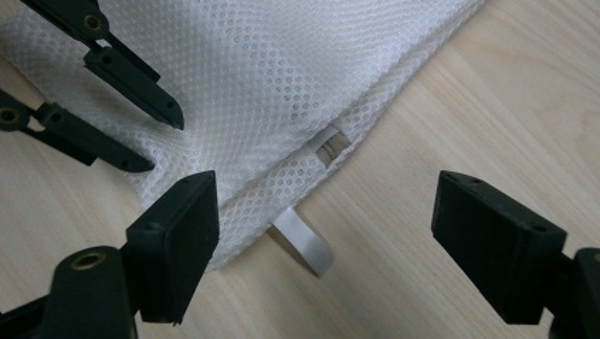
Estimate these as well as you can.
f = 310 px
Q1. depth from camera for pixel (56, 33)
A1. 14.3 centimetres.

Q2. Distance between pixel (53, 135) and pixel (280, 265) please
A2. 10.1 centimetres.

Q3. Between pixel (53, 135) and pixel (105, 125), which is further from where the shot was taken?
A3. Pixel (105, 125).

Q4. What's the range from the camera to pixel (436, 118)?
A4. 14.8 centimetres.

